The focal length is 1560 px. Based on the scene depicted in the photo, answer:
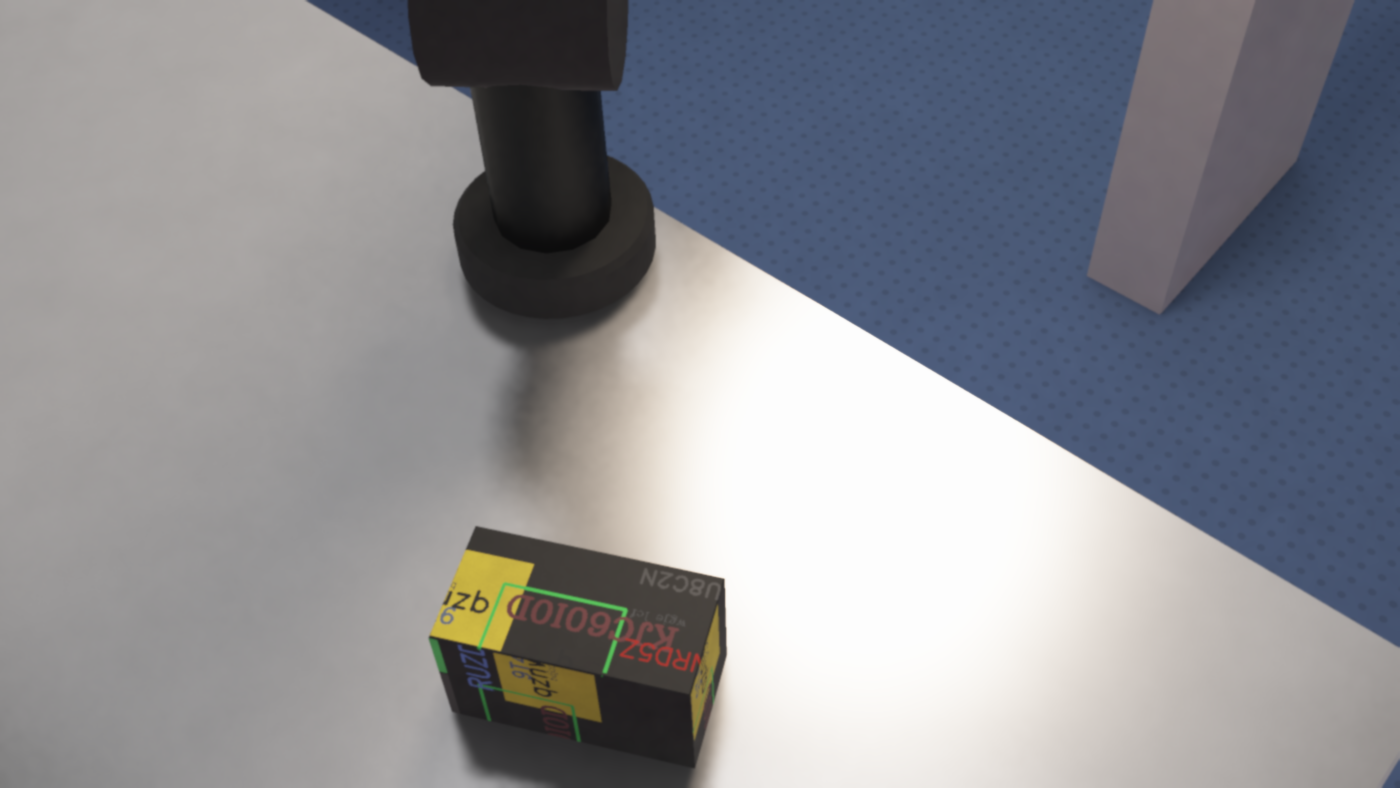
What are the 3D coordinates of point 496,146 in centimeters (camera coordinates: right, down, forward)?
(-11.8, -14.4, 90.8)

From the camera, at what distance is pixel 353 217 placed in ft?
3.408

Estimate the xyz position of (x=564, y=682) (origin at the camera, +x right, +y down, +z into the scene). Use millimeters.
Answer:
(-65, 138, 747)

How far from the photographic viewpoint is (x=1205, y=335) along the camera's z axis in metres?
2.155

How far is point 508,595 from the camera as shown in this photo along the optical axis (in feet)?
2.496

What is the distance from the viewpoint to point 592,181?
0.938 meters

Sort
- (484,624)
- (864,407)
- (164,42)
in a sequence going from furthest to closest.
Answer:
(164,42)
(864,407)
(484,624)

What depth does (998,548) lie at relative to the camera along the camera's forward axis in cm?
86.2

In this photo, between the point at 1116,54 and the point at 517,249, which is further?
the point at 1116,54

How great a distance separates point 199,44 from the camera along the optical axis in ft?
3.799

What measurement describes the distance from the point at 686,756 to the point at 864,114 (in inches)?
71.47

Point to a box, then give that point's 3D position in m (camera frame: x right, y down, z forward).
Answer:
(582, 645), at (-0.056, 0.120, 0.742)

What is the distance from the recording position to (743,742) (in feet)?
2.600

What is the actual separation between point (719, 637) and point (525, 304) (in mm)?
280

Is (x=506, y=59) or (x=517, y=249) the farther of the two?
(x=517, y=249)

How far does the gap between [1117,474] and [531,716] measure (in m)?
1.376

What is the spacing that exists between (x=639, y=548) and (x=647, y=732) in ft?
0.427

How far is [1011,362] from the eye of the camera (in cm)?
213.4
